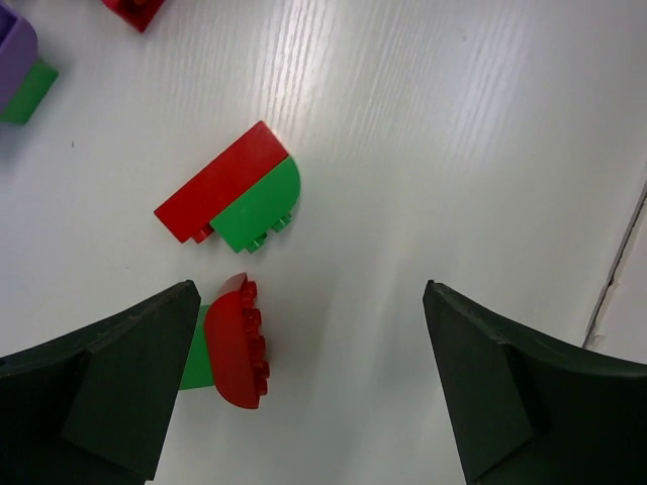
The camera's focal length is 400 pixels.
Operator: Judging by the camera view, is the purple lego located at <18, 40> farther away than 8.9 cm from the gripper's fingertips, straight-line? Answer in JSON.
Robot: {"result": true}
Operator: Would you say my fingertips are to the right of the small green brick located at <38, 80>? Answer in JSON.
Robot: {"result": true}
